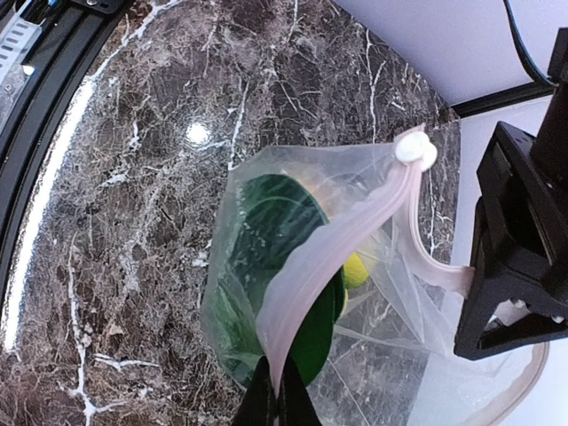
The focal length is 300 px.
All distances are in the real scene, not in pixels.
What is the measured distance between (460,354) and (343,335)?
30.4 centimetres

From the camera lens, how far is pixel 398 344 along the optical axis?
473 mm

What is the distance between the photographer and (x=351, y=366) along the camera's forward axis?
41.2cm

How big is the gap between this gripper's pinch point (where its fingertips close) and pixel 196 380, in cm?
26.7

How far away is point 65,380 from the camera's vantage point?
0.231 m

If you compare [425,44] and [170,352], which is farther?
[425,44]

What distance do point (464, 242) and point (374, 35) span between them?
470 mm

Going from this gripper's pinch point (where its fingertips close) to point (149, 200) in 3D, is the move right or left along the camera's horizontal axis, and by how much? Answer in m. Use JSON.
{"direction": "left", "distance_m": 0.130}

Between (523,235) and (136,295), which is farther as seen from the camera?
(136,295)

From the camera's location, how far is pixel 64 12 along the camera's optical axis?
240 mm

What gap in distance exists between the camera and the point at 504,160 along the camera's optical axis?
0.307 ft

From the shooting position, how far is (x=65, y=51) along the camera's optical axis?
24.5 cm

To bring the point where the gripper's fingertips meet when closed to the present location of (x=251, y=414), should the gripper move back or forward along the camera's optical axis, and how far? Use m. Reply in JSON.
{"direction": "back", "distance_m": 0.033}

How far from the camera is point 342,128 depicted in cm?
43.0

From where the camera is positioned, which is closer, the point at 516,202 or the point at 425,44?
the point at 516,202

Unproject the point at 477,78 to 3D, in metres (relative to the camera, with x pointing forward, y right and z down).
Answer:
(0.564, 0.479, -0.321)

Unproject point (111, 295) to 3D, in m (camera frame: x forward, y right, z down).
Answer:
(0.267, -0.165, 0.083)

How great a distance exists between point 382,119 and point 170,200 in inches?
14.64

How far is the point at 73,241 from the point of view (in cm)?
25.1

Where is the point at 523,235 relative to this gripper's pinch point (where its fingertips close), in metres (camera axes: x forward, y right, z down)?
(-0.022, 0.075, -0.045)

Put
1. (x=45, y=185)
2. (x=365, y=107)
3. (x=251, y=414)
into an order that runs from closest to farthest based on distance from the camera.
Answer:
(x=251, y=414) < (x=45, y=185) < (x=365, y=107)

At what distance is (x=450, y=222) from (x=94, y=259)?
0.637 m

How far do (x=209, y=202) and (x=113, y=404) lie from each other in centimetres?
25.4

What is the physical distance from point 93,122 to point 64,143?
0.038m

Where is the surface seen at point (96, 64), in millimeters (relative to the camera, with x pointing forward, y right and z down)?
(265, -196, -163)

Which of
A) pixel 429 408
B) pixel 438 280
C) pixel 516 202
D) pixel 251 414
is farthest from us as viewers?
pixel 429 408

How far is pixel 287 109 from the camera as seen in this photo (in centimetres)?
38.4
